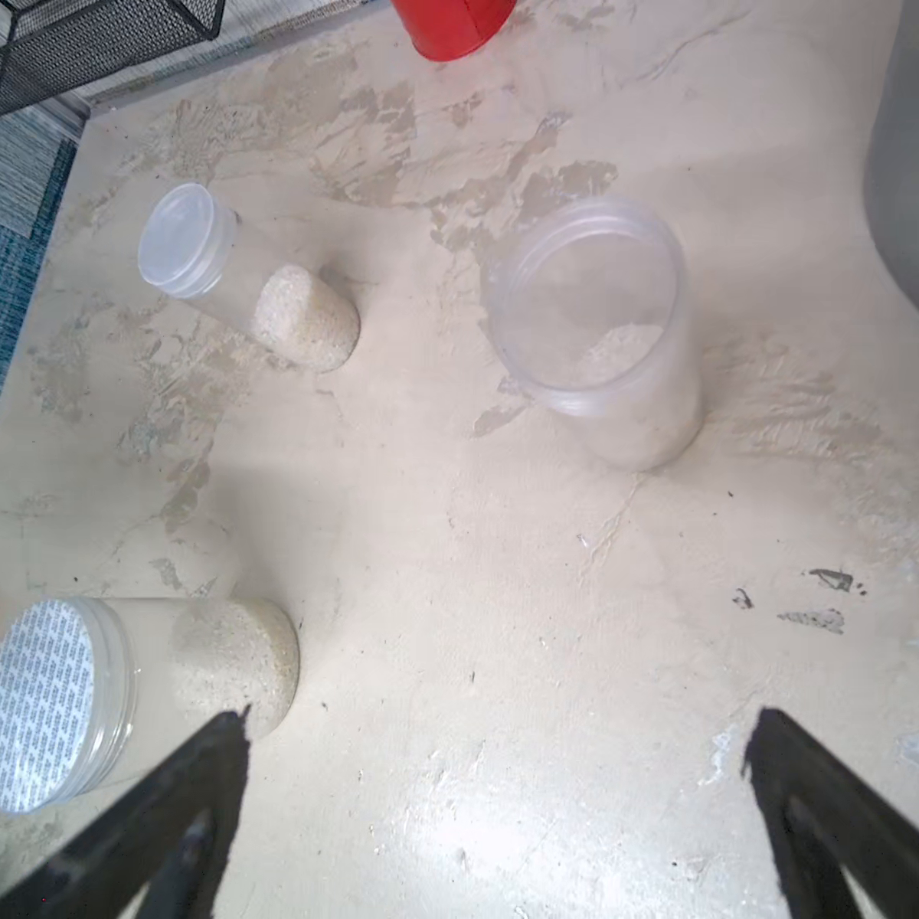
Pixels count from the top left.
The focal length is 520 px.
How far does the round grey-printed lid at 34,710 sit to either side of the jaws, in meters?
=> Left: 0.208m
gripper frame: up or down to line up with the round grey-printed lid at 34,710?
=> Down
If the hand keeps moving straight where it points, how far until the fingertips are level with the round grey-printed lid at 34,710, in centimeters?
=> 9.4cm
